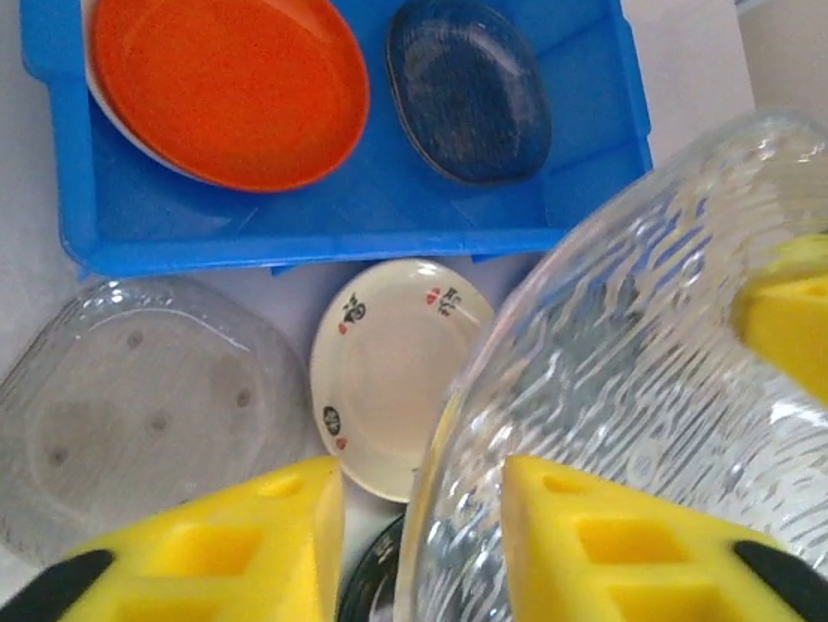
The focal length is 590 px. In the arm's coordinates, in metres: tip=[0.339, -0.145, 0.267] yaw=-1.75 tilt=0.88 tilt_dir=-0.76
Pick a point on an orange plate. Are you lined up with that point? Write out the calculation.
Orange plate: at (232, 59)
Going straight down, the gripper lands at: (148, 441)
Error right in the image ≈ 0.020 m
Error up in the image ≈ 0.211 m
Image right, in the arm's axes = (cos(yaw), sin(yaw)) = (cos(-1.75), sin(-1.75)) = (-0.178, -0.984)
Image up, in the arm's axes = (-sin(yaw), cos(yaw)) = (0.984, -0.178)
Move = error right · image right + error up · image up = 0.020 · (-0.178, -0.984) + 0.211 · (0.984, -0.178) = (0.204, -0.057) m
New position = tip + move = (0.339, -0.145) + (0.204, -0.057) = (0.543, -0.202) m
Distance to move = √(0.204² + (-0.057)²) = 0.212 m
Lined up (within 0.02 m)? 0.212 ≥ 0.02, so no
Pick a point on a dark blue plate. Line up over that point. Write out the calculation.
Dark blue plate: at (468, 88)
Going straight down, the gripper lands at: (148, 441)
Error right in the image ≈ 0.192 m
Error up in the image ≈ 0.247 m
Image right, in the arm's axes = (cos(yaw), sin(yaw)) = (cos(-1.75), sin(-1.75)) = (-0.178, -0.984)
Image up, in the arm's axes = (-sin(yaw), cos(yaw)) = (0.984, -0.178)
Move = error right · image right + error up · image up = 0.192 · (-0.178, -0.984) + 0.247 · (0.984, -0.178) = (0.209, -0.233) m
New position = tip + move = (0.339, -0.145) + (0.209, -0.233) = (0.548, -0.378) m
Distance to move = √(0.209² + (-0.233)²) = 0.313 m
Lined up to begin with (within 0.02 m)? 0.313 ≥ 0.02, so no
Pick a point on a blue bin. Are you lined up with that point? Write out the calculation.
Blue bin: at (72, 133)
Going straight down, the gripper lands at: (148, 441)
Error right in the image ≈ -0.053 m
Error up in the image ≈ 0.112 m
Image right, in the arm's axes = (cos(yaw), sin(yaw)) = (cos(-1.75), sin(-1.75)) = (-0.178, -0.984)
Image up, in the arm's axes = (-sin(yaw), cos(yaw)) = (0.984, -0.178)
Move = error right · image right + error up · image up = -0.053 · (-0.178, -0.984) + 0.112 · (0.984, -0.178) = (0.120, 0.032) m
New position = tip + move = (0.339, -0.145) + (0.120, 0.032) = (0.459, -0.113) m
Distance to move = √(0.120² + 0.032²) = 0.124 m
Lined up (within 0.02 m)? 0.124 ≥ 0.02, so no
